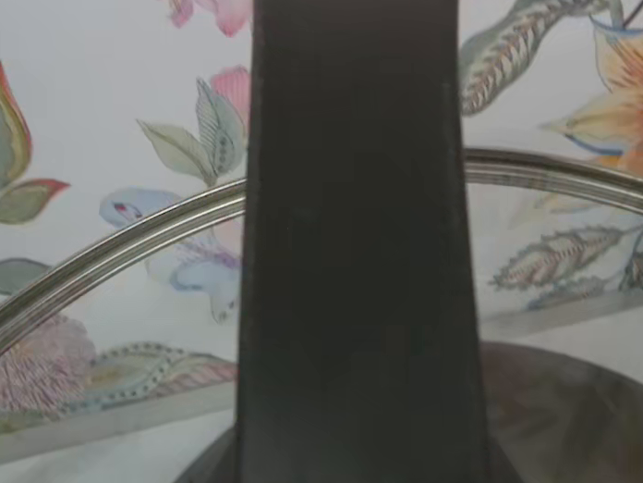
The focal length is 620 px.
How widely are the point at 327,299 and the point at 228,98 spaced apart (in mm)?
294

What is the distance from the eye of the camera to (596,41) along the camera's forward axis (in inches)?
14.04

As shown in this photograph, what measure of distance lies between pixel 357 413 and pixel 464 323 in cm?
1.6

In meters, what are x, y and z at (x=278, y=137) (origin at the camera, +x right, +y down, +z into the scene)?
(-0.006, -0.015, 0.091)

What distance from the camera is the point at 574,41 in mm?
356

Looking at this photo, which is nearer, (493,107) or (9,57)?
(9,57)

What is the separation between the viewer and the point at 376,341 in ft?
0.26

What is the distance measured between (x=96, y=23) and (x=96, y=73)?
2.7 centimetres

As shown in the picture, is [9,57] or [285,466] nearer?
[285,466]

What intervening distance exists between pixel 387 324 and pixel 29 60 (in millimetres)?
316

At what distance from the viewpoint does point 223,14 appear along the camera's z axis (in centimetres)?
32.6

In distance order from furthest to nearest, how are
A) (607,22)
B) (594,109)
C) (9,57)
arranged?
(594,109)
(607,22)
(9,57)

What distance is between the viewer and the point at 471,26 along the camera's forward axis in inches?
13.57

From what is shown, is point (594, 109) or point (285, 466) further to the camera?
point (594, 109)

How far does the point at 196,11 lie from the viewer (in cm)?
32.4

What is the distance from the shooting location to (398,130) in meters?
0.09

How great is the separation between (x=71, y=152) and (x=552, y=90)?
0.29 meters

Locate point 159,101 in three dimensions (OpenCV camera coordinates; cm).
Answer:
(-9.2, -7.7, 35.4)

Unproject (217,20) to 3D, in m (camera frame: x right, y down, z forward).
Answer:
(-0.057, -0.114, 0.328)

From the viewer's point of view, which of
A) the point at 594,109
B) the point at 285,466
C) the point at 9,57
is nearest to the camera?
the point at 285,466

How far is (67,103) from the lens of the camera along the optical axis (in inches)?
13.69

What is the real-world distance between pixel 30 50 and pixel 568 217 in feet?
1.19

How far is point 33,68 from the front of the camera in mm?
333
